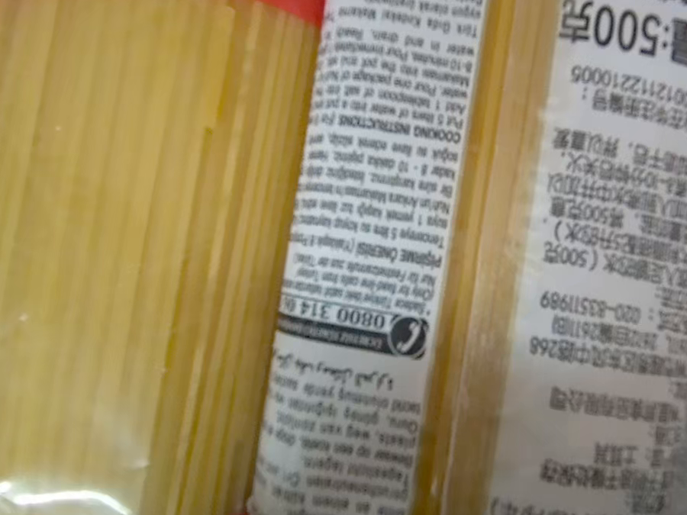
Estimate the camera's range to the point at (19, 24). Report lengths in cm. 11.2
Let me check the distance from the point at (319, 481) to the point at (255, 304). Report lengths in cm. 3.5
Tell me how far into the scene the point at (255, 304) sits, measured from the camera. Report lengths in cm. 11.1
